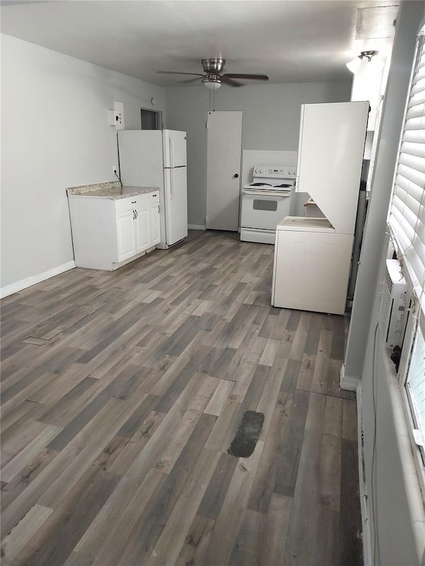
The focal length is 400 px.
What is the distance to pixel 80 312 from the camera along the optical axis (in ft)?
12.2

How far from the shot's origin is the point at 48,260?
4594 mm

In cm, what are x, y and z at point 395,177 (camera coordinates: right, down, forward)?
(99, -57, 215)

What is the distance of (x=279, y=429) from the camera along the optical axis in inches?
86.8

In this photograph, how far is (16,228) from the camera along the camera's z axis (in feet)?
13.3

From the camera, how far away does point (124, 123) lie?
5.84 m

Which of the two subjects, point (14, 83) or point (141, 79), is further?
point (141, 79)

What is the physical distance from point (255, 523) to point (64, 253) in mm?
4019

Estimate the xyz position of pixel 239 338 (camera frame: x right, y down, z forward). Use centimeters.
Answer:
(22, 45, 326)

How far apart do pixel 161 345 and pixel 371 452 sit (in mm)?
1797

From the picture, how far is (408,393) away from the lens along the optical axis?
1.28 metres

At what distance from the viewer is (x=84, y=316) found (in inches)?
143

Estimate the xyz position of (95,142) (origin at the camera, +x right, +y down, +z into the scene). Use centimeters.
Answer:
(-154, -186, 523)

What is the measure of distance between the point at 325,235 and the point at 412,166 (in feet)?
6.41

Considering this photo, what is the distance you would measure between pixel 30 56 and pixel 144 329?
3.02m

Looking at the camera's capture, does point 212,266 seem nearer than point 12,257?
No

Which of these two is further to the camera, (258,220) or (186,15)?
(258,220)

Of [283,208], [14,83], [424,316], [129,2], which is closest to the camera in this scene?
[424,316]

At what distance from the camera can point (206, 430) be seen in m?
2.19

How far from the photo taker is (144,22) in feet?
10.6

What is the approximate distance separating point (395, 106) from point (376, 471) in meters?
1.81

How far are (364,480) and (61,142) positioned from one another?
449 cm

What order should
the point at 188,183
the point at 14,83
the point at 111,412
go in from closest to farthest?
the point at 111,412 → the point at 14,83 → the point at 188,183
